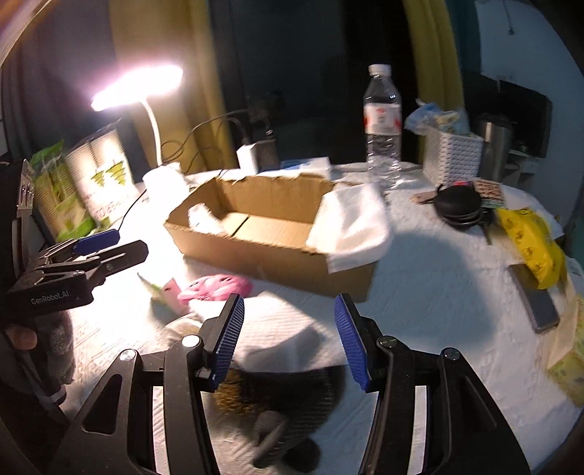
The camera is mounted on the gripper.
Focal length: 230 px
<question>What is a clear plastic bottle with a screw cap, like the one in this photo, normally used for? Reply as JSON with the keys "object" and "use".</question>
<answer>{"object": "plastic bottle", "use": "holding drinks such as water"}</answer>
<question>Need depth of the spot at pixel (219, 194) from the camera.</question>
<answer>Around 35.3 cm.</answer>
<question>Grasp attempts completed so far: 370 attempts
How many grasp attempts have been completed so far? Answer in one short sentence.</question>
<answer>So far, 370 grasp attempts have been completed.</answer>
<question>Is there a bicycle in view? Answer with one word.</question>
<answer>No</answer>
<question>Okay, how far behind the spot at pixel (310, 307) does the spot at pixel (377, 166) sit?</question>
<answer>14.4 cm.</answer>
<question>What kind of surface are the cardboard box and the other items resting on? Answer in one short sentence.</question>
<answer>They are resting on a white tabletop.</answer>
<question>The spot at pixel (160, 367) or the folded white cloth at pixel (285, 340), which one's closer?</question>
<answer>the spot at pixel (160, 367)</answer>
